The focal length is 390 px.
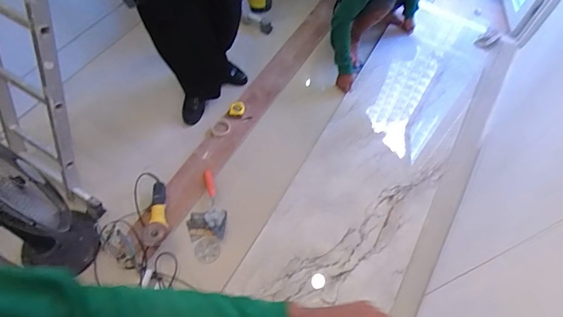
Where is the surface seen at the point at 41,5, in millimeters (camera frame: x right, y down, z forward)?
(-681, -434, 1096)

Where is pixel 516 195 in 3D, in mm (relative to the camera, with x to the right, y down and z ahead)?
(793, 125, 1307)

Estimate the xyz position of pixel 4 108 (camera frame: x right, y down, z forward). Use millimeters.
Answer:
(-1074, -194, 1498)

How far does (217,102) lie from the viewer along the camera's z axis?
1853 millimetres

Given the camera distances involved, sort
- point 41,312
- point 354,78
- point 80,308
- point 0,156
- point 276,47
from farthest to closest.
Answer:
point 276,47
point 354,78
point 0,156
point 80,308
point 41,312

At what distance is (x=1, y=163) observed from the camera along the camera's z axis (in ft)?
3.853

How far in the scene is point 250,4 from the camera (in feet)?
7.029

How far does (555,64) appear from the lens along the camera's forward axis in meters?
1.497

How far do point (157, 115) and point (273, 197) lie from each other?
68.9 centimetres

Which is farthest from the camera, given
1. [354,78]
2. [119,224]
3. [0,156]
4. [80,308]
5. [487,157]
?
[354,78]

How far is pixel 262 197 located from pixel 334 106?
1.985ft

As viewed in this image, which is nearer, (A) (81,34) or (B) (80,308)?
(B) (80,308)

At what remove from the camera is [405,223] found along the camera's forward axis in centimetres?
163.1

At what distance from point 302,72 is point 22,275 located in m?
1.738

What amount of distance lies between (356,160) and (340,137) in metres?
0.142

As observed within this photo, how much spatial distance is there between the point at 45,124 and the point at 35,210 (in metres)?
0.424

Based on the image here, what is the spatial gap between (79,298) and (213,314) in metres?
0.134

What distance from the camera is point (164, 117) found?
1841 mm

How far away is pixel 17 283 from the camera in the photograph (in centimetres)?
35.7

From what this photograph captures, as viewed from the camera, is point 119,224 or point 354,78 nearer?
point 119,224

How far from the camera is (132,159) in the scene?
183.1 centimetres

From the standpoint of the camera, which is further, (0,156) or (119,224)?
(119,224)

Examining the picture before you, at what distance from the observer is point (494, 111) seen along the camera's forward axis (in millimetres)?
1934
